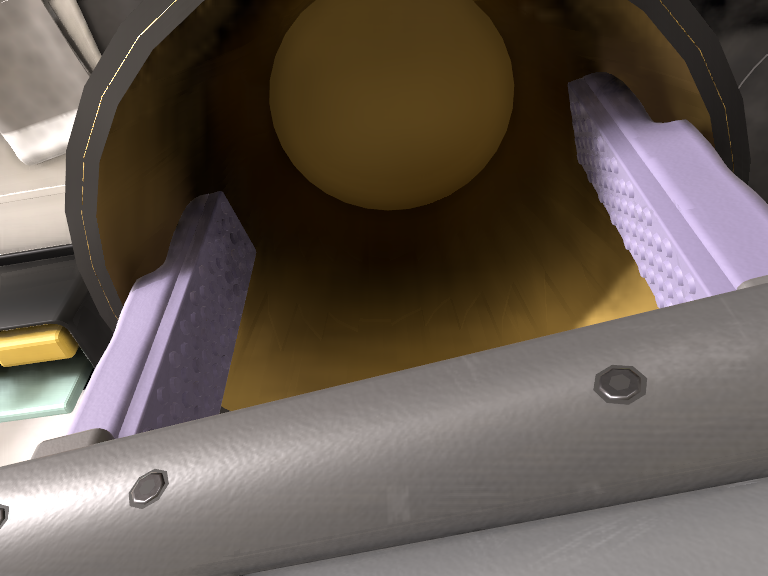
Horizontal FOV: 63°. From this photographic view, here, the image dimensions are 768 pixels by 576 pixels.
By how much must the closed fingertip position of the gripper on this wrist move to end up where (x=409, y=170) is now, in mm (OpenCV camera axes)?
(5, -11, 53)

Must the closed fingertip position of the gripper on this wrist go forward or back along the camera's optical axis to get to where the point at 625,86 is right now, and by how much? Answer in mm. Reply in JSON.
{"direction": "back", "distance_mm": 23}

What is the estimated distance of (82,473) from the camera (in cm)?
7.3

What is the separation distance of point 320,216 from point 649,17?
0.404 feet

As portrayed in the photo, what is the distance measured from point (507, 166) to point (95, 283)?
0.12 m

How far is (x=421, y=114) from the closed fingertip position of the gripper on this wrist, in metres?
0.05

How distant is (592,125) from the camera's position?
12.2cm

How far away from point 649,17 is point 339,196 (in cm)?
12.6

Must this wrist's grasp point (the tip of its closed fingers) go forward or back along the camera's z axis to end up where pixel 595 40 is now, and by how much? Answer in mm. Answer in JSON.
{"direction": "back", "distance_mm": 24}

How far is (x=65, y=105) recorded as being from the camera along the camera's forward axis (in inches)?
19.60

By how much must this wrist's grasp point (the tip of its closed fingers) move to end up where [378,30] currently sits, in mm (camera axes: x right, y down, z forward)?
(-5, -45, 25)

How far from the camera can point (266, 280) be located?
176mm

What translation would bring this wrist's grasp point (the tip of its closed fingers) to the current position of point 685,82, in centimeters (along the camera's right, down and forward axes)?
(4.9, -0.8, -4.2)

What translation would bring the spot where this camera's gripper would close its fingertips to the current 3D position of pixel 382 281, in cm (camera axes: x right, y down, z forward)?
(-0.4, 2.6, 4.5)

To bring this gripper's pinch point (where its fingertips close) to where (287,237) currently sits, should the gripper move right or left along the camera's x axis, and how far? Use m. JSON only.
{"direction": "left", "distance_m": 0.033}

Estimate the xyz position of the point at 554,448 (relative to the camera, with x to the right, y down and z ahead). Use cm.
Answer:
(1.5, 1.4, 5.6)

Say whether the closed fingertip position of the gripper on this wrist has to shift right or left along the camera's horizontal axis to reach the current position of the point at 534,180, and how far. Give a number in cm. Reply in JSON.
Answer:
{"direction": "right", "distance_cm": 4.1}

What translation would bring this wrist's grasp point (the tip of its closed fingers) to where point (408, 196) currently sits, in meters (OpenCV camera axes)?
(0.005, -0.003, 0.059)

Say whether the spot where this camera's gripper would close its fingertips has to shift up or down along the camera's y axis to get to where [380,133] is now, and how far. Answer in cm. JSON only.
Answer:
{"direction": "up", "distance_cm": 2.1}

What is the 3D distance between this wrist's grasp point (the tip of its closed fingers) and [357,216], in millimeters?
59
